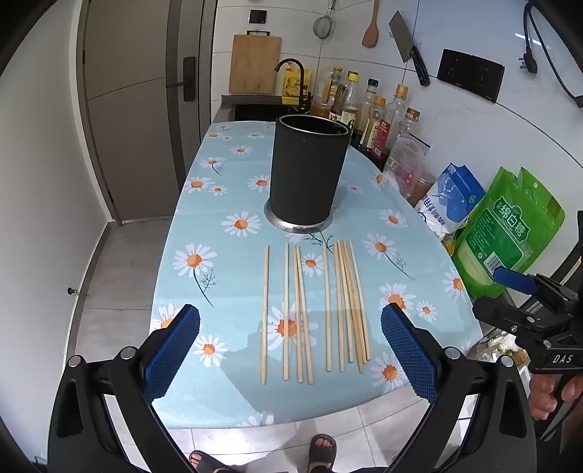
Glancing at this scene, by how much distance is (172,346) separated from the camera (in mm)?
77

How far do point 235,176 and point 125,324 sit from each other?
116.6cm

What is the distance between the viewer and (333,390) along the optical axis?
198mm

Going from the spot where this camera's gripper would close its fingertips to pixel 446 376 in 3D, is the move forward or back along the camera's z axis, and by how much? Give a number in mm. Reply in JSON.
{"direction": "back", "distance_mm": 76}

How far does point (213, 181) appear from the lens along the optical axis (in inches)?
17.48

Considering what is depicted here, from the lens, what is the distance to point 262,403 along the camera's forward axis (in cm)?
18.1

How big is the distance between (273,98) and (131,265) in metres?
1.419

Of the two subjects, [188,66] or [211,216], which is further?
[188,66]

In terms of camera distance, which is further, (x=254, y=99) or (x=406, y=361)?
(x=254, y=99)

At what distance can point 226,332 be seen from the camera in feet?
0.761

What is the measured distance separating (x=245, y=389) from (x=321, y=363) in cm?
8.6

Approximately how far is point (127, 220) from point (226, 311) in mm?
1828

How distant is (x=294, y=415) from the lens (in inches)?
6.93

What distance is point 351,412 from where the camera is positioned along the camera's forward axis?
847 millimetres

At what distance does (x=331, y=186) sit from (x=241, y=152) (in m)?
0.345

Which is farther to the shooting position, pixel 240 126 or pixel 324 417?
pixel 324 417

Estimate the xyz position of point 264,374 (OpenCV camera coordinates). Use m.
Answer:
(-0.029, 0.136, 0.203)

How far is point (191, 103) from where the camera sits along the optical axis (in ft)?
3.404

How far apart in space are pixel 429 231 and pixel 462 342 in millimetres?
213

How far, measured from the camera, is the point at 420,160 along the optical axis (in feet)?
1.243

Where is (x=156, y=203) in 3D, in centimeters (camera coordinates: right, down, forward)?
(-104.4, -30.4, 148.5)

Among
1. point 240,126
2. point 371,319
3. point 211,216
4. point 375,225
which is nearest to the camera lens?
point 371,319

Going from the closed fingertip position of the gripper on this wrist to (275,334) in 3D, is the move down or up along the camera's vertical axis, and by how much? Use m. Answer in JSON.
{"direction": "down", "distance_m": 0.068}

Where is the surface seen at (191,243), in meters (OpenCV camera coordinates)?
(-0.153, 0.000, 0.316)

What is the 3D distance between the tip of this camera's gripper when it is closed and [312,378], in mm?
132

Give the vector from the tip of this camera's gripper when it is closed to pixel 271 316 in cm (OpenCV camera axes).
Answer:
(-2.5, 5.1, 12.4)

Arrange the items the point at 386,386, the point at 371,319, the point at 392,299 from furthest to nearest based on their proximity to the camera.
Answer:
the point at 392,299, the point at 371,319, the point at 386,386
